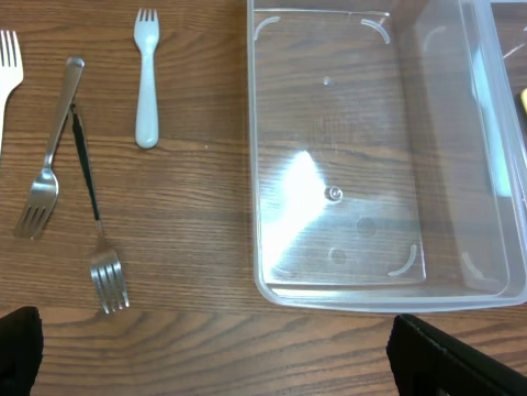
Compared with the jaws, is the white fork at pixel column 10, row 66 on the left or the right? left
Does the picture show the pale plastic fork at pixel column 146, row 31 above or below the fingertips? above
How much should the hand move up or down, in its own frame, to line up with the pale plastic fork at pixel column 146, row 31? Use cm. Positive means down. -6.6
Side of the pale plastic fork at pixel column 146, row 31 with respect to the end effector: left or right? left
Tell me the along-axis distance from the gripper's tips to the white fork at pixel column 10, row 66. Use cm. 30.6
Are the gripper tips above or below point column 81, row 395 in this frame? above
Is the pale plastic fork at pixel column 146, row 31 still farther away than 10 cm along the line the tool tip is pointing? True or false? true
